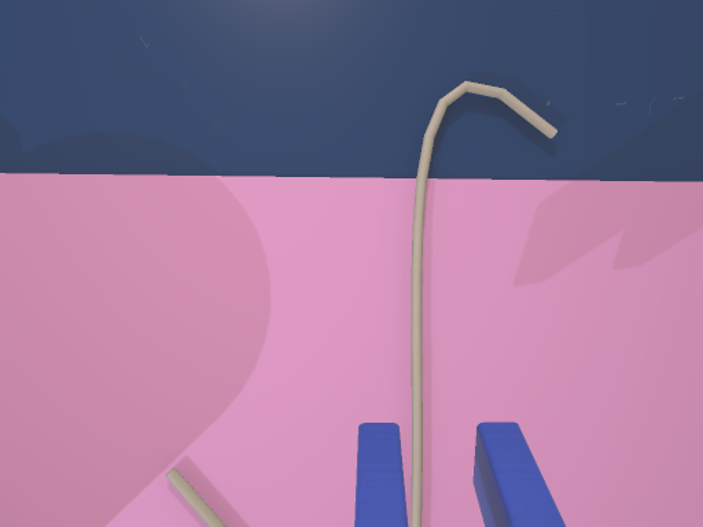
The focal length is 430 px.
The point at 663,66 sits one hundred fifty-eight millimetres from the camera.
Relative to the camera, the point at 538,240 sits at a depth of one hundred fifty millimetres.
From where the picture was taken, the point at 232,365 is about one hundred forty millimetres away.
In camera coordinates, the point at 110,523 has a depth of one hundred thirty-five millimetres.
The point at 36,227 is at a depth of one hundred thirty-seven millimetres.
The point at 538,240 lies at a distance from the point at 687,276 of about fifty-six millimetres.
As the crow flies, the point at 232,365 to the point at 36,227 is seventy-seven millimetres.
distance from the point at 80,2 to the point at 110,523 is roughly one hundred seventy millimetres
